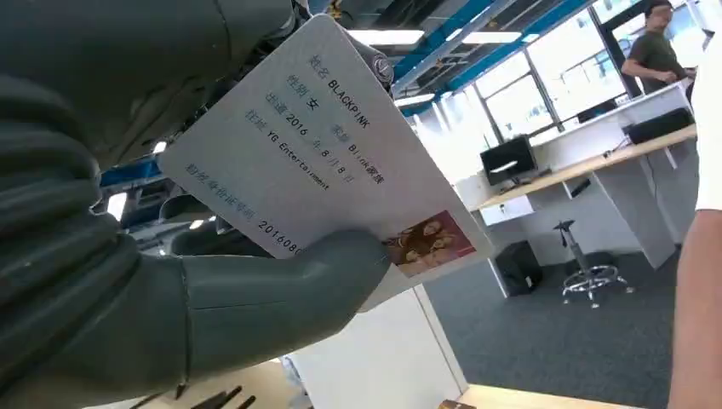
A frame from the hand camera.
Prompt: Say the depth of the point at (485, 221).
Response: ~304.4 centimetres

